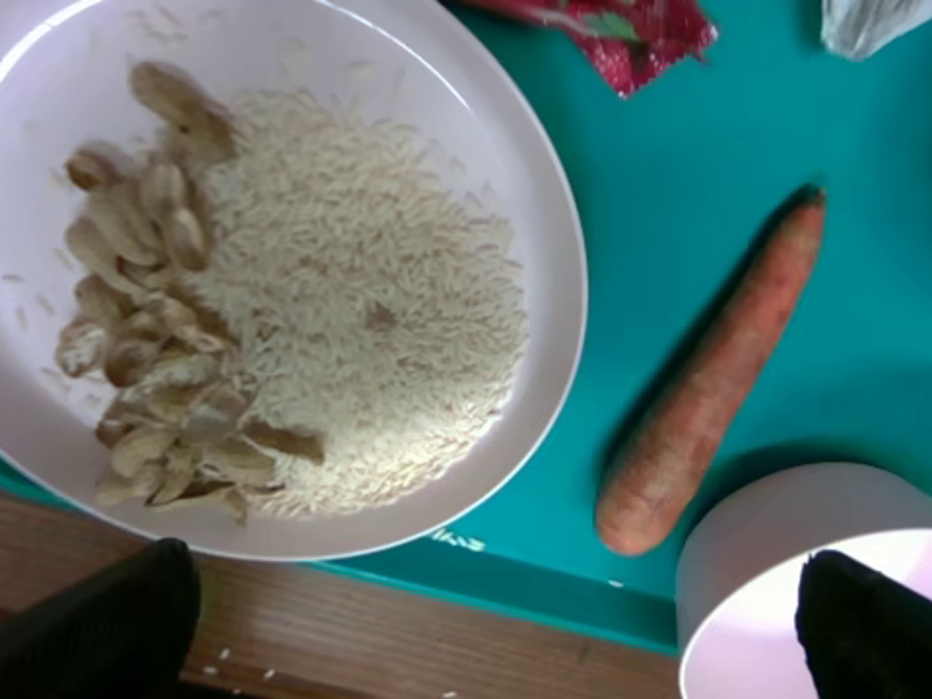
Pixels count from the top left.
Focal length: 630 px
Q: Looking from the camera, on which side of the red wrapper located at column 635, row 35 would you find the white tissue located at column 863, row 37, right or left?
A: right
Q: Which direction, right or left, would the white tissue located at column 863, row 37 travel in this view if relocated to the gripper's other side?
A: left
